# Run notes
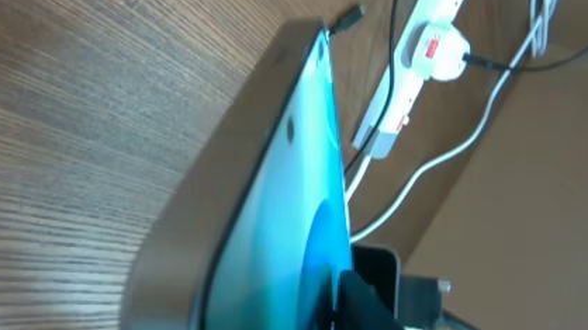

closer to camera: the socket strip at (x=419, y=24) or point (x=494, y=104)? The socket strip at (x=419, y=24)
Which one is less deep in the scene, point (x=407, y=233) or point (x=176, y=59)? Point (x=176, y=59)
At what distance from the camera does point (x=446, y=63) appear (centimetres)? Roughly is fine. Approximately 44 cm
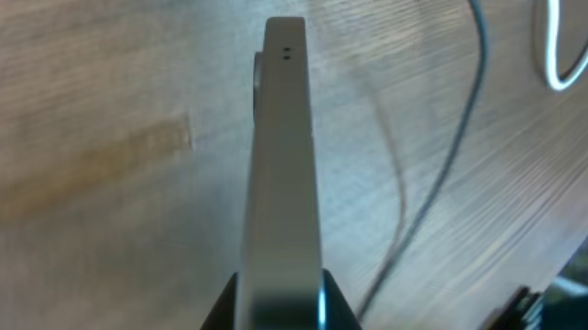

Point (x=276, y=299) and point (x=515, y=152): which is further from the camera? Point (x=515, y=152)
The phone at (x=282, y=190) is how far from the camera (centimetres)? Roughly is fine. Approximately 8 cm
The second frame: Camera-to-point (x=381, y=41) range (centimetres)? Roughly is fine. Approximately 25 cm
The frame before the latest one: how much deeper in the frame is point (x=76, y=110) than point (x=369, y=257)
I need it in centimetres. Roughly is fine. Approximately 3 cm
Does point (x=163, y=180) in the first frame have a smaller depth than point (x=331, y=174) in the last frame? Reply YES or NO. NO
